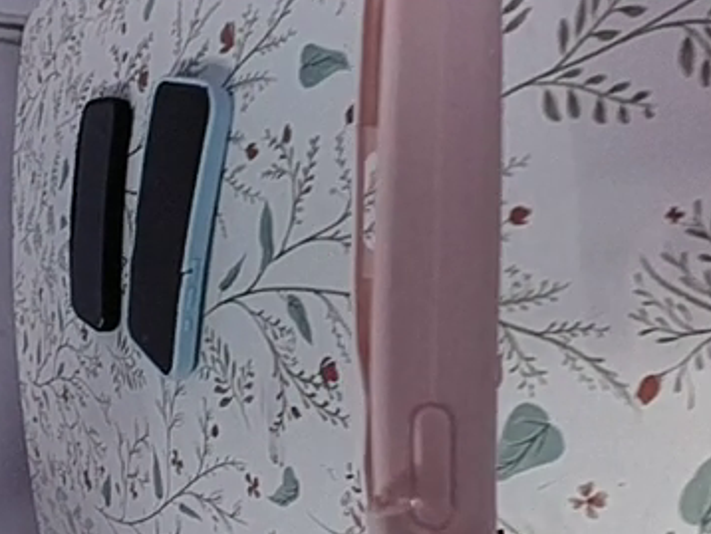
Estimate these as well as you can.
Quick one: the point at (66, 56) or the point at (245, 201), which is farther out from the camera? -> the point at (66, 56)
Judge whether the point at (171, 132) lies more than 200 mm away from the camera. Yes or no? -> yes
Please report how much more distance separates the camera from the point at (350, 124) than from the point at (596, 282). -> ~74 mm
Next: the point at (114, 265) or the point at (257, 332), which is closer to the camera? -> the point at (257, 332)
